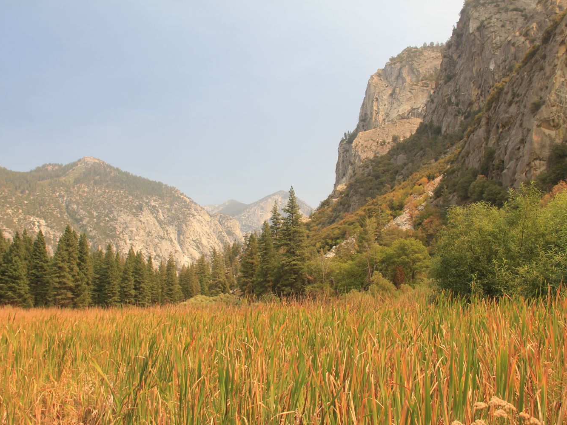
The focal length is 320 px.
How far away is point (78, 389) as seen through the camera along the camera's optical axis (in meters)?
2.66

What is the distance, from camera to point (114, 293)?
5185cm

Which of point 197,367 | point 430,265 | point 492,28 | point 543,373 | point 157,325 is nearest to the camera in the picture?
point 543,373

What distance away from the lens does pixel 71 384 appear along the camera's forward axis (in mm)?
2819

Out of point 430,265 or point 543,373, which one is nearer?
point 543,373

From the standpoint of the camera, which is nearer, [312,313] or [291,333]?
[291,333]

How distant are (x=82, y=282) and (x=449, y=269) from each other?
4915 cm

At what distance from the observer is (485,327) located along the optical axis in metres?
3.53

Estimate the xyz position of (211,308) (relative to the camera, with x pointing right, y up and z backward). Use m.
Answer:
(-1.60, -2.12, -7.01)

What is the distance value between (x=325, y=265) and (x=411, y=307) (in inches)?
1173

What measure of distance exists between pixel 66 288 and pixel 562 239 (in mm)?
52580

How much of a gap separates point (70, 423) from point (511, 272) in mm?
14382

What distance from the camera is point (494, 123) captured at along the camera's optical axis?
40.4m

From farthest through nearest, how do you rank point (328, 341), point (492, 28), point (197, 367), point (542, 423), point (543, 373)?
point (492, 28)
point (328, 341)
point (197, 367)
point (543, 373)
point (542, 423)

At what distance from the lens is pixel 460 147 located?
59343mm

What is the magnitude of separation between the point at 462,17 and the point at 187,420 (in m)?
103

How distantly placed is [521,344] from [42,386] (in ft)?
13.6

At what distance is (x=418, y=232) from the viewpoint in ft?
134

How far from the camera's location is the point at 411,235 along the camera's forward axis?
4251cm

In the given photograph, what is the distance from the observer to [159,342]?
3329 millimetres

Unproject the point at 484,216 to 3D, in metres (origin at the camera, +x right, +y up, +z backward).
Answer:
(8.85, -0.20, -14.28)

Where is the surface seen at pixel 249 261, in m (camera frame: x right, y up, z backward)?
(-5.13, -7.28, -47.21)

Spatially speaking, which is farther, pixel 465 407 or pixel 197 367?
pixel 197 367
